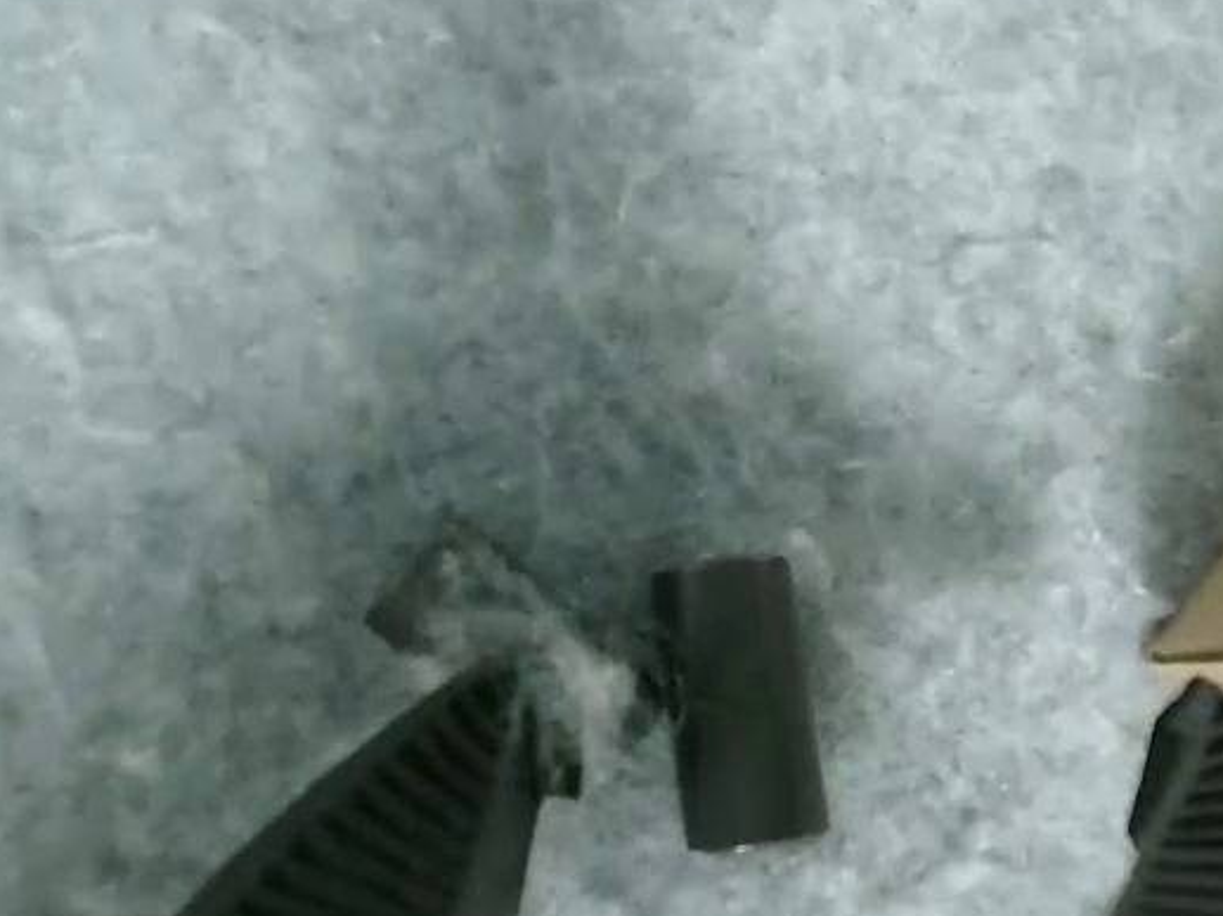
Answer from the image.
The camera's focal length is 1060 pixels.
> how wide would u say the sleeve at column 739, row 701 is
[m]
0.017 metres
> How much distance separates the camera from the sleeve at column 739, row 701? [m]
0.124 metres
